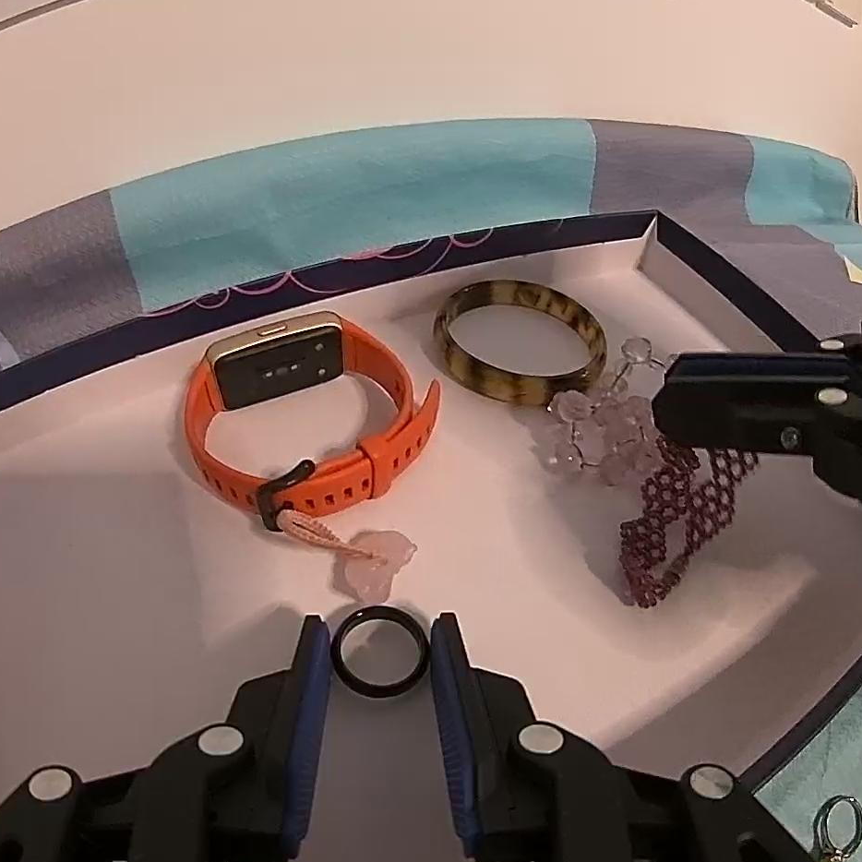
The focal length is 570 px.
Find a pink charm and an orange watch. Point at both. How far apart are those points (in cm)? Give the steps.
Pink charm: at (363, 575), depth ~ 13.8 cm
Orange watch: at (296, 353), depth ~ 16.9 cm
Offset across the image ~ 6.6 cm
Depth offset = 16.9 - 13.8 = 3.1 cm
Distance = sqrt(offset across the image**2 + depth offset**2) = sqrt(6.6**2 + 3.1**2) = 7.3 cm
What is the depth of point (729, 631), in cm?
12.8
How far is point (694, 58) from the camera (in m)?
0.245
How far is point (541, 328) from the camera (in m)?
0.201
